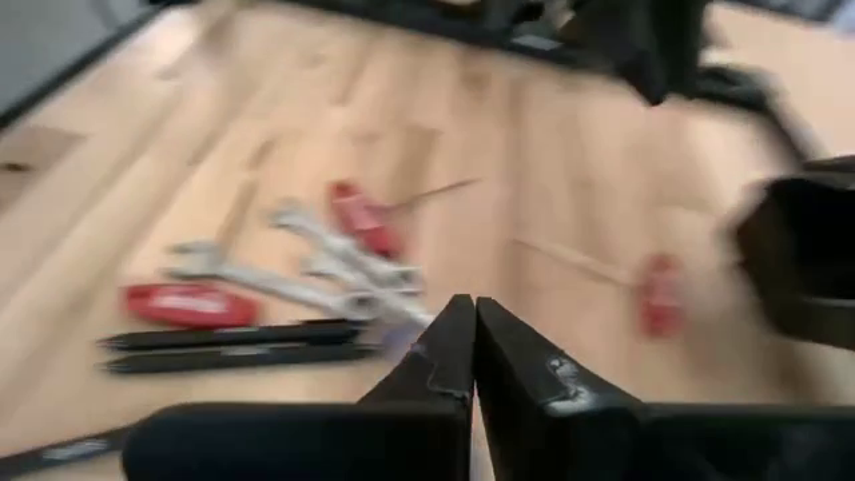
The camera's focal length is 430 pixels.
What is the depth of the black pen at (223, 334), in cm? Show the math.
Actual size ≈ 14.1 cm
Edge pixels: (102, 339), (361, 330)
Size in pixels = √((361 − 102)² + (339 − 330)²) = 259 px
Depth = focal length × actual size / size in pixels = 430 × 14.1 / 259 = 23.4 cm
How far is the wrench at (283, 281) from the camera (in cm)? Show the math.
Actual size ≈ 12.4 cm
Edge pixels: (186, 258), (377, 304)
Size in pixels = √((377 − 186)² + (304 − 258)²) = 196 px
Depth = focal length × actual size / size in pixels = 430 × 12.4 / 196 = 27.2 cm
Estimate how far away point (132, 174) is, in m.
0.31
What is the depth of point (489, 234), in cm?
33.4
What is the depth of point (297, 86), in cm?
41.3
